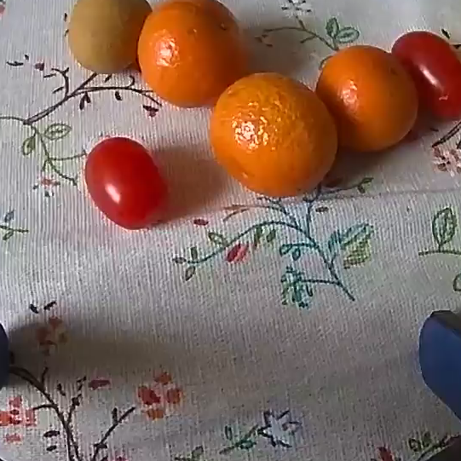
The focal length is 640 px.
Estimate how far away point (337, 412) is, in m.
0.14
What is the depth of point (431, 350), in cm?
13.5
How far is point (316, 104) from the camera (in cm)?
15.8
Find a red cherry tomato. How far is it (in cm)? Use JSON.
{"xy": [126, 184], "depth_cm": 16.1}
